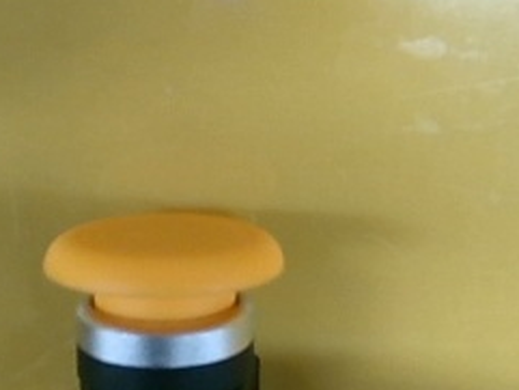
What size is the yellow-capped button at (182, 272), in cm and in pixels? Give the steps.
True span ≈ 3.8 cm
Opposite edges: (46, 272), (281, 272)
Span in the image = 281 - 46 = 235 px
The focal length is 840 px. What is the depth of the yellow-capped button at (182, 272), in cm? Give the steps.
Distance = focal length × true span / span in the image = 840 × 3.8 / 235 = 13.6 cm
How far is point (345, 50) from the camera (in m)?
0.151
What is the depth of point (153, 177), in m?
0.157
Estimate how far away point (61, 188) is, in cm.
15.9
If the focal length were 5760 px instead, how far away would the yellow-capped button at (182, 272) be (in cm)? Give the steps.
Distance = focal length × true span / span in the image = 5760 × 3.8 / 235 = 93.1 cm
